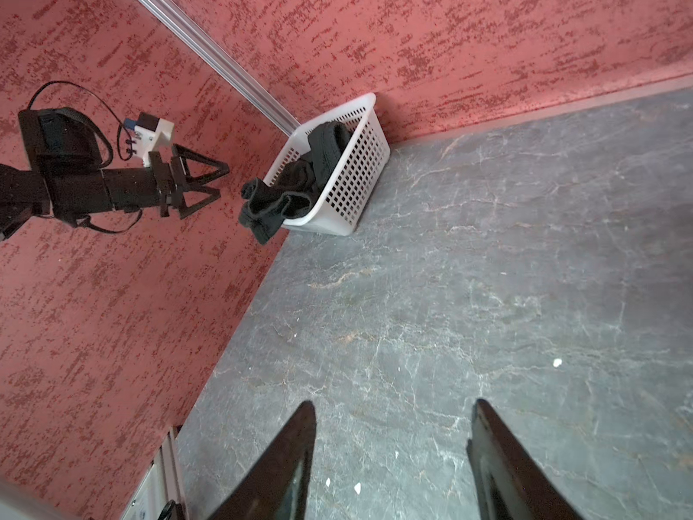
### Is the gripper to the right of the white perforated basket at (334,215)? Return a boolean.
True

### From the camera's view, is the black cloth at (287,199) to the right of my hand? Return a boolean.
False

